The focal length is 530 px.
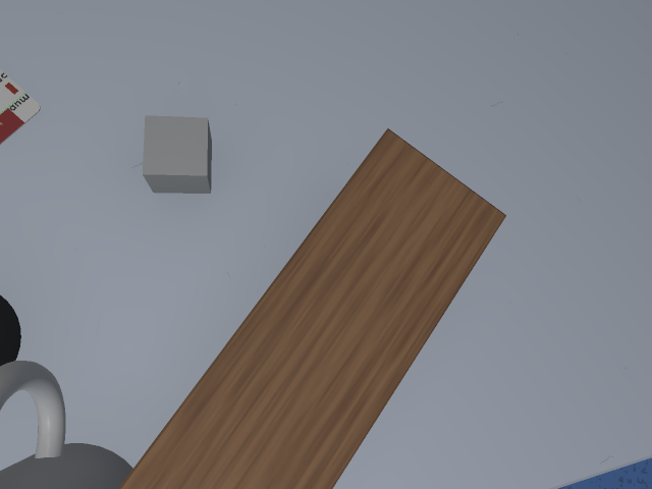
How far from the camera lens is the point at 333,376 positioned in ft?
0.592

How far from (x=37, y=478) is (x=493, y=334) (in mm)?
208

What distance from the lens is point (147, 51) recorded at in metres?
0.273

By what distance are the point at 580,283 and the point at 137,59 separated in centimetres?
26.1

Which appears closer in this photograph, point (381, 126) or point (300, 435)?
point (300, 435)

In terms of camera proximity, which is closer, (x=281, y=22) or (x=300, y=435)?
(x=300, y=435)

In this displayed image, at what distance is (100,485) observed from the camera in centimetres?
19.2

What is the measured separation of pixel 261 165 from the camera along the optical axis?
0.270 m

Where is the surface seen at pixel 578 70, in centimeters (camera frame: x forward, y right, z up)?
(31.0, 14.8, 10.2)

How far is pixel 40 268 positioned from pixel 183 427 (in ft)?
0.406

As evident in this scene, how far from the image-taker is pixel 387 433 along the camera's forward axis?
0.253m

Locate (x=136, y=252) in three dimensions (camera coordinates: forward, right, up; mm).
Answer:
(252, -91, -4)

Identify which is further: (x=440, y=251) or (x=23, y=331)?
(x=23, y=331)

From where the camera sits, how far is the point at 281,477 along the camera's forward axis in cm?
17.2

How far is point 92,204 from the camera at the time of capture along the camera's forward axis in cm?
25.4

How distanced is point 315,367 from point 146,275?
11.2cm

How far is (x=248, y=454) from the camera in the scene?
171 mm
